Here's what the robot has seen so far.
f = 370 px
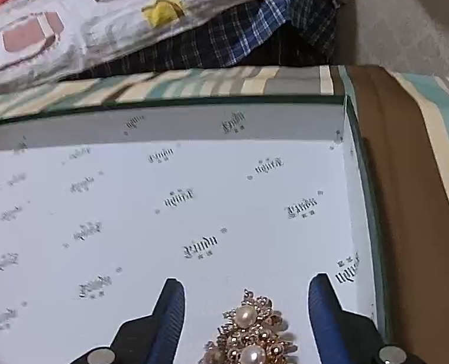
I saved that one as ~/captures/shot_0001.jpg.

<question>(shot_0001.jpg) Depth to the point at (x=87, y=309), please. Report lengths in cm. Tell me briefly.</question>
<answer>Approximately 16.3 centimeters.</answer>
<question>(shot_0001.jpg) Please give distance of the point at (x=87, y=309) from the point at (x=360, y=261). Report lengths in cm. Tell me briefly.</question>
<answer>roughly 13.3 centimeters</answer>
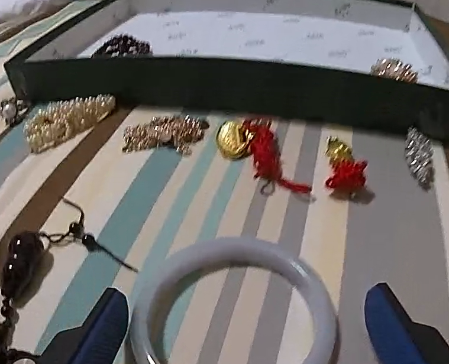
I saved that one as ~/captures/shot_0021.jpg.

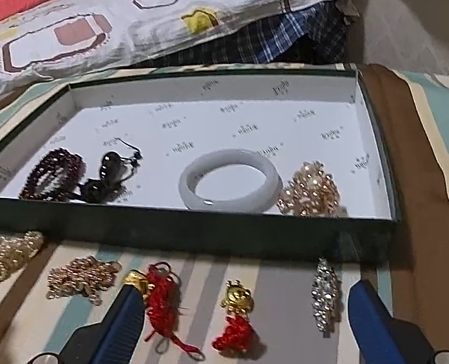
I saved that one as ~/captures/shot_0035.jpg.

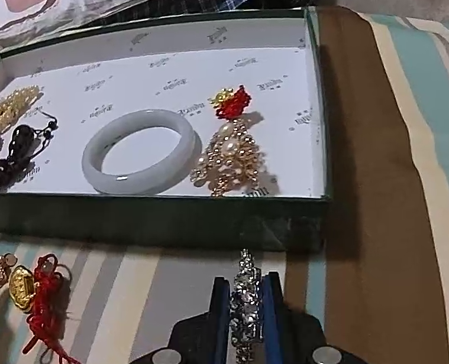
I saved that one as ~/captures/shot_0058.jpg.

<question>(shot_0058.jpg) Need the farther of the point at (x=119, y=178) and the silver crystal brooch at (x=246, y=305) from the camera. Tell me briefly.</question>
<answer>It's the point at (x=119, y=178).</answer>
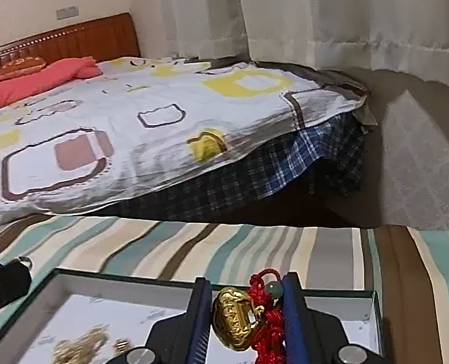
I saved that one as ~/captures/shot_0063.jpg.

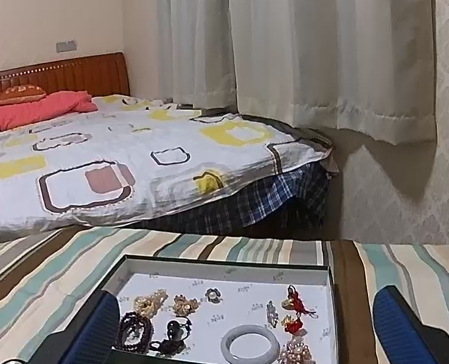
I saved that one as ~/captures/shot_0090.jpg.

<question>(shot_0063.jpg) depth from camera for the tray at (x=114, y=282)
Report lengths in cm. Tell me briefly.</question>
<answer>Around 34.1 centimeters.</answer>
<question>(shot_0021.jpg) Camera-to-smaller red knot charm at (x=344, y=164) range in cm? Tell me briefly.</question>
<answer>I'd say 16.1 centimeters.</answer>
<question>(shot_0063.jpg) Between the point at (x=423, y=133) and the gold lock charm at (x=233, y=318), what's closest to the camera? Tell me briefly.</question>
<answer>Pretty sure it's the gold lock charm at (x=233, y=318).</answer>
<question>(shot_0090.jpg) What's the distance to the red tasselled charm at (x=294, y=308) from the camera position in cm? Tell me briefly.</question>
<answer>Close to 47.3 centimeters.</answer>
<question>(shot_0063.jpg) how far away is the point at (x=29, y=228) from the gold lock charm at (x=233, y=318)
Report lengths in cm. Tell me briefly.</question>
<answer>They're about 53.5 centimeters apart.</answer>
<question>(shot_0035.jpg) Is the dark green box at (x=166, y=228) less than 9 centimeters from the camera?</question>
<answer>No</answer>
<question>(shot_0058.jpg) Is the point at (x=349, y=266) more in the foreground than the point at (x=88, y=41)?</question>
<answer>Yes</answer>
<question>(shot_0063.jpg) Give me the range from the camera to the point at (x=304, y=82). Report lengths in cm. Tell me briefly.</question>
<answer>It's roughly 97.3 centimeters from the lens.</answer>
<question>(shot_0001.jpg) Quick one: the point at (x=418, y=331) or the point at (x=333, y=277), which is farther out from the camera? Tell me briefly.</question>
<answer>My answer is the point at (x=333, y=277).</answer>
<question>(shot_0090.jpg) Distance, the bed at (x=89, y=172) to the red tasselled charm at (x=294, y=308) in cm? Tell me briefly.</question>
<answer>Roughly 72.1 centimeters.</answer>
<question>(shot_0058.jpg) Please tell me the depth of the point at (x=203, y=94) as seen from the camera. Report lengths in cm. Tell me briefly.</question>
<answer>About 25.2 centimeters.</answer>
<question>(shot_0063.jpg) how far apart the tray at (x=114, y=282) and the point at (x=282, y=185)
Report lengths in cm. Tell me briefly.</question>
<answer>It's about 54.7 centimeters.</answer>
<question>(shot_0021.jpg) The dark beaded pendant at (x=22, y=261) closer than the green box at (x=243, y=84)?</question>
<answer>Yes</answer>
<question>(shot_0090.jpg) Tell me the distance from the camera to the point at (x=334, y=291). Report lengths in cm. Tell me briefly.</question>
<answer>It's about 49.8 centimeters away.</answer>
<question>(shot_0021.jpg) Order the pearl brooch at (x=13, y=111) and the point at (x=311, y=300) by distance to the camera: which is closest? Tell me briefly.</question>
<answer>The nearer one is the point at (x=311, y=300).</answer>
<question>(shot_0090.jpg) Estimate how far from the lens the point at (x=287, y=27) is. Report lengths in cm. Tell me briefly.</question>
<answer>It's 107.8 centimeters away.</answer>
